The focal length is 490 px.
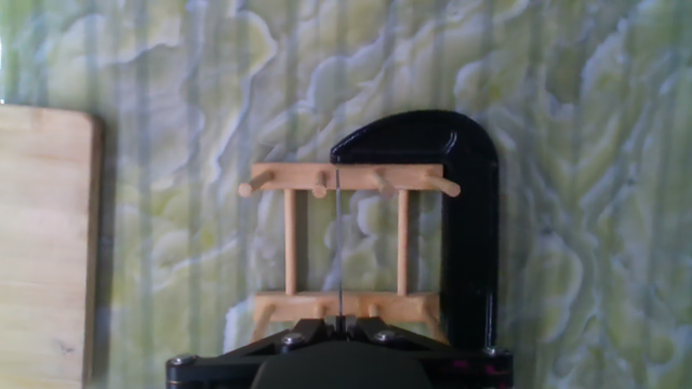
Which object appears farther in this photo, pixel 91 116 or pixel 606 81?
pixel 606 81

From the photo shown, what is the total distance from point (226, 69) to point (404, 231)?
197 mm

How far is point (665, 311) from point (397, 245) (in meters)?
0.249

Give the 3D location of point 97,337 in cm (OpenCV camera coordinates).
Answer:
(-21.5, 12.6, 41.9)

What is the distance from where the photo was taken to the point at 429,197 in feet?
1.359

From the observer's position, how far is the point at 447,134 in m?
0.395

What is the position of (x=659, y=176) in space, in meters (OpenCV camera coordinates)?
(0.265, -0.011, 0.421)

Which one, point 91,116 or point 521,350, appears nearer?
point 91,116

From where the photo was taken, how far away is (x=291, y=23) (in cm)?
39.2

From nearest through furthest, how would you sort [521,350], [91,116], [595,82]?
[91,116], [595,82], [521,350]

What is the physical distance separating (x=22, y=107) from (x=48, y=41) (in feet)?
0.184

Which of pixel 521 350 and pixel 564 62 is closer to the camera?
pixel 564 62

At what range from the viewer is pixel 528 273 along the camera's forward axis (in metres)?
0.427

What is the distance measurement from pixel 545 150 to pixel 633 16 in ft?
0.423

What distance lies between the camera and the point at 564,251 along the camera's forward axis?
426mm

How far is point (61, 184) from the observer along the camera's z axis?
386 mm

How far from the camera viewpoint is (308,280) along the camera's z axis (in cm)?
41.9

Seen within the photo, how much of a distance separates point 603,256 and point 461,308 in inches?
5.30

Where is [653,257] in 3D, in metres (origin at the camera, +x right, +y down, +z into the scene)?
(0.266, 0.059, 0.430)

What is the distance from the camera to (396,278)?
1.382 feet

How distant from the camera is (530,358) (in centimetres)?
43.7

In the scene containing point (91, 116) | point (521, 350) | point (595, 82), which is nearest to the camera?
point (91, 116)

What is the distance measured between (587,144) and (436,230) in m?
0.147
